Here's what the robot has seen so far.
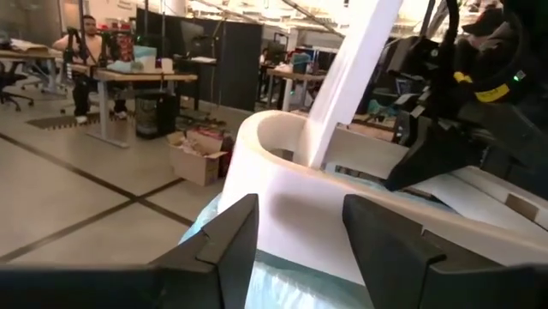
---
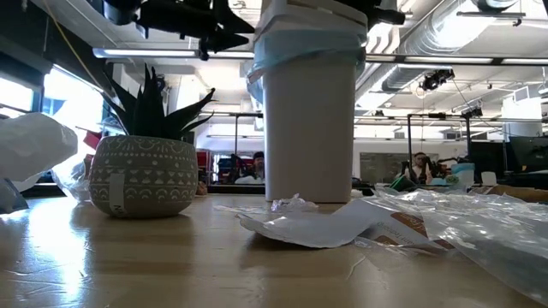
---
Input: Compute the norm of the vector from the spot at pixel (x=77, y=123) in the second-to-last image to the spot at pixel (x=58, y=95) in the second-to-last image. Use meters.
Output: 1.63
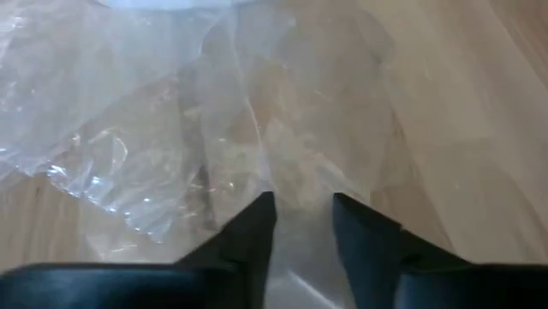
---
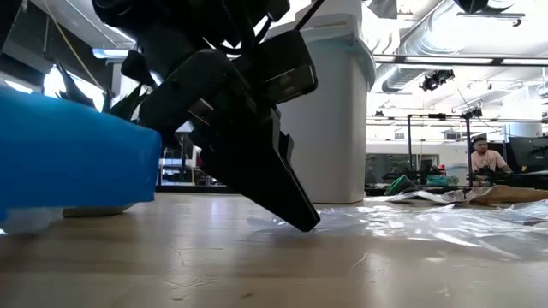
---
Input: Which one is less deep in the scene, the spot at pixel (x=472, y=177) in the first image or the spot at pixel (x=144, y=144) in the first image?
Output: spot at pixel (x=472, y=177) in the first image
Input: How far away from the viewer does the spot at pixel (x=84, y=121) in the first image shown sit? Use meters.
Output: 3.57
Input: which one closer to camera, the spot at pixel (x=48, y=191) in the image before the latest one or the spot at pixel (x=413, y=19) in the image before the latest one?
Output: spot at pixel (x=48, y=191) in the image before the latest one
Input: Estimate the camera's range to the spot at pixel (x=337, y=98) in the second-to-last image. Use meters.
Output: 0.12
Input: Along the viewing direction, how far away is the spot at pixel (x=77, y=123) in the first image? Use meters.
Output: 3.58
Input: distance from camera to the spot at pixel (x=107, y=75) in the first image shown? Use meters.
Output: 2.94
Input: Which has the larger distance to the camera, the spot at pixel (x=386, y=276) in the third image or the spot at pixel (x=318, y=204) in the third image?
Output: spot at pixel (x=318, y=204) in the third image
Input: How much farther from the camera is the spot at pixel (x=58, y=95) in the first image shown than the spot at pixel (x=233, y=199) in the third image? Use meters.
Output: 4.53
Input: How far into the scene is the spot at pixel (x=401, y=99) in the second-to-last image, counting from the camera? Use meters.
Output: 0.12
